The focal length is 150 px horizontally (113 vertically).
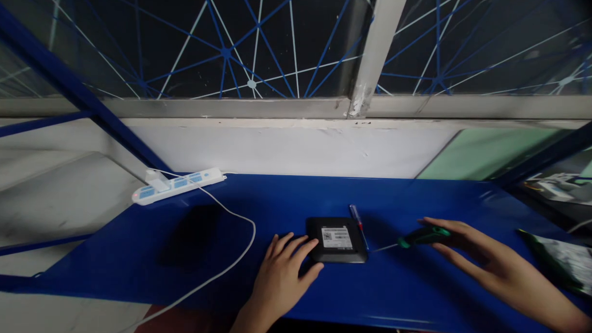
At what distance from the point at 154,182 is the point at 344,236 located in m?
0.536

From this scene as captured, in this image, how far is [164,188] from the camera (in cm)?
46.2

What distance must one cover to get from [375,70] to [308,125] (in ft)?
0.715

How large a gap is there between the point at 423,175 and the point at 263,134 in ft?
1.872

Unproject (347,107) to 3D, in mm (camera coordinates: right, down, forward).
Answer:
(143, -216, 407)

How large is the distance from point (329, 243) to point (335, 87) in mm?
497

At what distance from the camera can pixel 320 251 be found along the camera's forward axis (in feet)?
1.019

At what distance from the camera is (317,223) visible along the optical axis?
36.0cm

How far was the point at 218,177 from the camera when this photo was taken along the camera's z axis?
52.0cm

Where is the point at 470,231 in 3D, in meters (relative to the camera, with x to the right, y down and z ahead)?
(0.232, 0.114, 0.201)

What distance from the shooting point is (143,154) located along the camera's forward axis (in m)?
0.510

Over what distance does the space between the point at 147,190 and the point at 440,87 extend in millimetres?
933

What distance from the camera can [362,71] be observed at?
337 millimetres

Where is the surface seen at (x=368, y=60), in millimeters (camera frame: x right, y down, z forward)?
(159, -307, 317)

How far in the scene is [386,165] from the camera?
0.485 m

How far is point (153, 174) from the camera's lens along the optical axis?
0.442m

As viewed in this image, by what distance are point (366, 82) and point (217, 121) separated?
16.68 inches

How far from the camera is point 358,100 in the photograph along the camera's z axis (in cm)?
39.0
